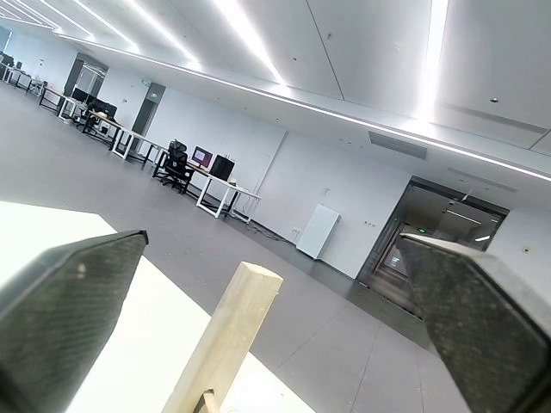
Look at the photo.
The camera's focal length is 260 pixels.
Tell which is farther away: the spot at (208, 335) or the spot at (448, 326).
Of the spot at (208, 335) and the spot at (448, 326), the one farther from the camera is the spot at (208, 335).
Tell which is farther away: the spot at (77, 369) or the spot at (39, 211).
Of the spot at (77, 369) and the spot at (39, 211), the one farther from the camera is the spot at (39, 211).
Tell which is farther away: the spot at (243, 384) or the spot at (428, 249).
Of the spot at (243, 384) and the spot at (428, 249), the one farther from the camera is the spot at (243, 384).
At what distance from the camera does the spot at (520, 322) appear?
The scene depth at the spot at (520, 322) is 4.9 cm.
need distance the spot at (448, 326) to the spot at (243, 384)
In the real scene, the spot at (448, 326) and the spot at (243, 384) are separated by 41.6 cm, point to point.
Checking: how far is the spot at (77, 369) from the spot at (520, 322)?
The vector from the spot at (77, 369) to the spot at (520, 322) has a length of 9.5 cm.
